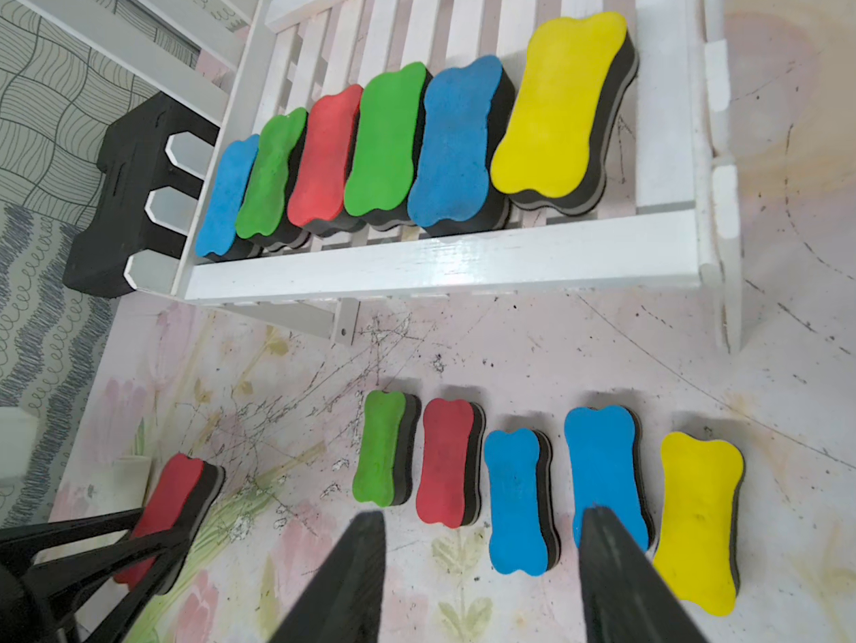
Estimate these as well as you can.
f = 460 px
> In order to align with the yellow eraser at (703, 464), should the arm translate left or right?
Relative to my fingers, the yellow eraser at (703, 464) is on my right.
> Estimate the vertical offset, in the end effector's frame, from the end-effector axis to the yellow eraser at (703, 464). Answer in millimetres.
The TCP, moving up or down in the tool frame to center on the yellow eraser at (703, 464), needs to go 90 millimetres down.
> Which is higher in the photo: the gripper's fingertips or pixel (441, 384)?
In the photo, pixel (441, 384) appears higher than the gripper's fingertips.
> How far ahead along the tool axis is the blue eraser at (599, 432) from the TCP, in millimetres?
Along the gripper's pointing direction, the blue eraser at (599, 432) lies ahead of the fingertips by 128 millimetres.
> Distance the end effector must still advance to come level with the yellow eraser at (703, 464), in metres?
To be level with the yellow eraser at (703, 464), the gripper must still advance 0.100 metres.
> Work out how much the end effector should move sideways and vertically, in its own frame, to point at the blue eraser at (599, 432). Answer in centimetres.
The sideways and vertical offset from the gripper's axis to the blue eraser at (599, 432) is 6.6 centimetres to the right and 9.9 centimetres down.
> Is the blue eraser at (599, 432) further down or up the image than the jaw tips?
The blue eraser at (599, 432) is further up in the image.
